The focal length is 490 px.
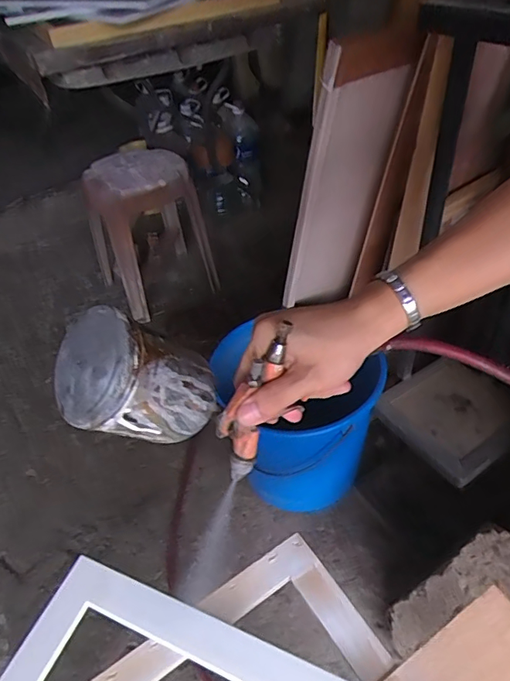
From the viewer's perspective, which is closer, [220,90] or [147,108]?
[220,90]

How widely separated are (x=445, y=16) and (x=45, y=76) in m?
1.219

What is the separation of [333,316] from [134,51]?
1.357m

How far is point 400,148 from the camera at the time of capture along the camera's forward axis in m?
0.814

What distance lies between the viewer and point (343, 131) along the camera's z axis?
0.762 meters

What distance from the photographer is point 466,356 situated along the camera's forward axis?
1.512 feet

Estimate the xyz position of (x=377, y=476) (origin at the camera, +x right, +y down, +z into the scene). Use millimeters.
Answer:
(284, 314, 1132)

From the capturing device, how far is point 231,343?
3.402 ft

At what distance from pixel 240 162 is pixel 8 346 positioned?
1147mm

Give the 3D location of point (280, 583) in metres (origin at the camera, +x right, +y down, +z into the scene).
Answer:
(0.029, 0.268, 0.541)

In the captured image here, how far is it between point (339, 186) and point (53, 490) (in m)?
0.986

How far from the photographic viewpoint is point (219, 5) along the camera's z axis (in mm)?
1487

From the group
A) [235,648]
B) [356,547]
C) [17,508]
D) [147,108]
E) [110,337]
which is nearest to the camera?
[110,337]

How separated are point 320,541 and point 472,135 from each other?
2.730 feet

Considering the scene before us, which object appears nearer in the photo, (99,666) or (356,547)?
(99,666)

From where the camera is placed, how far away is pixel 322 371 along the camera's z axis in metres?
0.350

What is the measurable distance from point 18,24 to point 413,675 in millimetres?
1752

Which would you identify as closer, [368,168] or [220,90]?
[368,168]

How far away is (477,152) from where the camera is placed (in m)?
0.838

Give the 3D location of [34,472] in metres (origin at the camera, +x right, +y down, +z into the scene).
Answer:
(-0.565, 0.337, 1.252)

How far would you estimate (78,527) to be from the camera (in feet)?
3.669

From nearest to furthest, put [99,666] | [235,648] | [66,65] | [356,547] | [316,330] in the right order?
1. [316,330]
2. [235,648]
3. [99,666]
4. [356,547]
5. [66,65]

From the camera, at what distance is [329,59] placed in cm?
65.1
